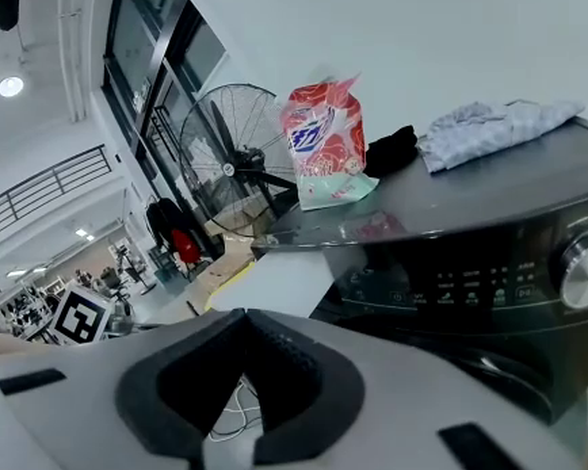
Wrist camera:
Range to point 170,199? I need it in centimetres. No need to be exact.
297
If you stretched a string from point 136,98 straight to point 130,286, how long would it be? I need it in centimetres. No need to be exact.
444
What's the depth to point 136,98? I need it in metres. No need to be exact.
2.02
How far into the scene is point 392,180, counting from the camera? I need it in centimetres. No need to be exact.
36
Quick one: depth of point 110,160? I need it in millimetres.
3634
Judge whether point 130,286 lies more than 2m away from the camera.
Yes
